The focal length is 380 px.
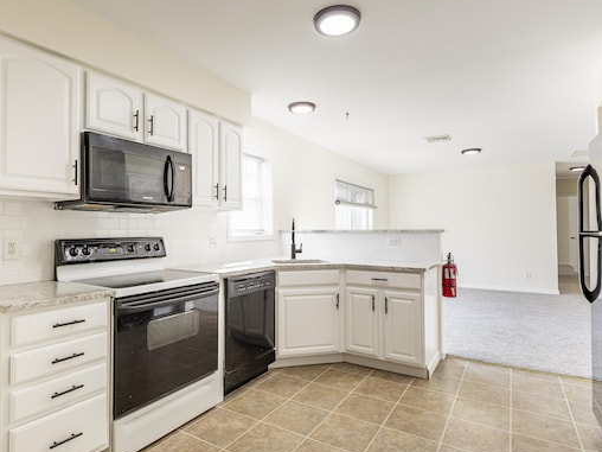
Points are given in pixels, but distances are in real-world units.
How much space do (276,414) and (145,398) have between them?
856mm

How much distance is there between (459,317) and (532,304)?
5.49 feet

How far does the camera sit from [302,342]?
3279 millimetres

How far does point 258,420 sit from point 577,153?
21.2 feet

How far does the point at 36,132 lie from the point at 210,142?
1304 mm

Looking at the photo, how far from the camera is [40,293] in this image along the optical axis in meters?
1.79

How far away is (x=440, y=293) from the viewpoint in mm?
3481

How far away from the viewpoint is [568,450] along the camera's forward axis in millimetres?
2108

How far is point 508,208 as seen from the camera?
7367 millimetres

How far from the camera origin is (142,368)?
2041 millimetres

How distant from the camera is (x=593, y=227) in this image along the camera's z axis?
226 centimetres

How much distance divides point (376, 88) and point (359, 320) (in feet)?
6.61

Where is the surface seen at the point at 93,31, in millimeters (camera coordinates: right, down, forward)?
(-1204, -1123, 2163)

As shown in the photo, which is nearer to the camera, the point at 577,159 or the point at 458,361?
the point at 458,361

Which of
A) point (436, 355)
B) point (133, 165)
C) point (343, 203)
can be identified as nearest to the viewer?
point (133, 165)

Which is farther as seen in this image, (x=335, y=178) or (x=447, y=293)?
(x=335, y=178)

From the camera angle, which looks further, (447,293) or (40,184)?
(447,293)

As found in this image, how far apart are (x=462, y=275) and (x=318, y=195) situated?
4.04 meters

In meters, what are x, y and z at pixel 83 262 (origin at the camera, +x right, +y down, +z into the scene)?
(-1.35, 0.23, 2.32)

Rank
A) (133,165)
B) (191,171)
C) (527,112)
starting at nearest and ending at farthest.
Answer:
(133,165), (191,171), (527,112)

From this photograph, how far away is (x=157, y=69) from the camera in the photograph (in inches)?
100

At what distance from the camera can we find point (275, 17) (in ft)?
7.37

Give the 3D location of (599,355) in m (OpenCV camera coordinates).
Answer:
(1.66, 0.72, 2.23)
